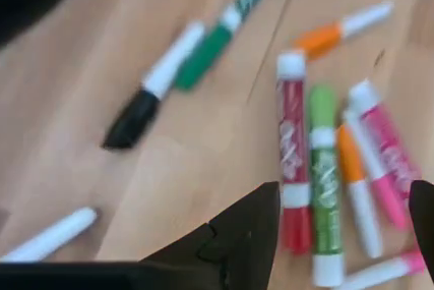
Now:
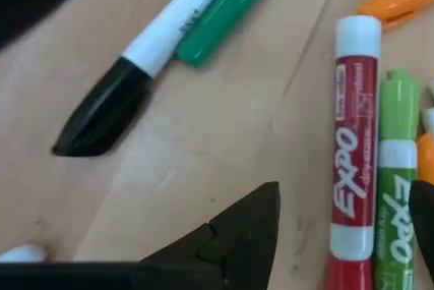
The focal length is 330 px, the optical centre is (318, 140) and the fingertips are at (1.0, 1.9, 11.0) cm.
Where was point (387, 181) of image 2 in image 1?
[316, 157]
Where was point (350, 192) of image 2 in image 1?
[290, 164]
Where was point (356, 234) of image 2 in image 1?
[296, 190]
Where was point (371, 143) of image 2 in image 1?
[302, 132]
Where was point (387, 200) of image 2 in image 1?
[316, 169]
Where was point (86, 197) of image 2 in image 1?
[121, 176]
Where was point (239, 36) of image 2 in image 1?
[214, 70]
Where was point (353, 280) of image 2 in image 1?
[298, 220]
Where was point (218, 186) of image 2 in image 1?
[205, 166]
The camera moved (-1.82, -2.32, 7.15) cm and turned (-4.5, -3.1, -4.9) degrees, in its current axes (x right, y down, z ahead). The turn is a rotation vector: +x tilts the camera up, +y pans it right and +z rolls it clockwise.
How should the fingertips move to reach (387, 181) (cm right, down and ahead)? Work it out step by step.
In image 1: (316, 157)
Lens distortion: small
Without the rotation = (316, 157) rotated by (4.5, 3.1, 4.9) degrees = (334, 132)
Shift in x = 334 − 387 = -53 px
Pixels from centre = 334 − 318 = 16 px
Depth = (focal length × move right − pixels from centre × move ahead) ÷ shift = (330 × (-1.82) − 16 × 7.15) ÷ (-53) = (-600.6 − 114.4) ÷ (-53) = -715 ÷ (-53) = 13.5 cm
Right of the camera = (x − centre x) × depth ÷ focal length = (387 − 318) × 13.5 ÷ 330 = 2.8 cm
Down from the camera = (y − centre y) × depth ÷ focal length = (181 − 140) × 13.5 ÷ 330 = 1.7 cm
Offset = (right, down, depth) − fingertips = (2.8, 1.7, 13.5) − (1.0, 1.9, 11.0) = (1.8, -0.2, 2.5) cm
Between the fingers? no
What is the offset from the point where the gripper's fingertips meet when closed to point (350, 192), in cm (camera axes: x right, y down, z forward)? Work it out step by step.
In image 1: (290, 164)
Lens distortion: small
Without the rotation = (290, 164) rotated by (4.5, 3.1, 4.9) degrees = (307, 136)
Shift in y = 136 − 192 = -56 px
Pixels from centre = 136 − 140 = -4 px
Depth = (focal length × move down − pixels from centre × move ahead) ÷ shift = (330 × (-2.32) − (-4) × 7.15) ÷ (-56) = (-765.6 − (-28.6)) ÷ (-56) = -737 ÷ (-56) = 13.2 cm
Right of the camera = (x − centre x) × depth ÷ focal length = (350 − 318) × 13.2 ÷ 330 = 1.3 cm
Down from the camera = (y − centre y) × depth ÷ focal length = (192 − 140) × 13.2 ÷ 330 = 2.1 cm
Offset = (right, down, depth) − fingertips = (1.3, 2.1, 13.2) − (1.0, 1.9, 11.0) = (0.3, 0.2, 2.2) cm
Between the fingers? no
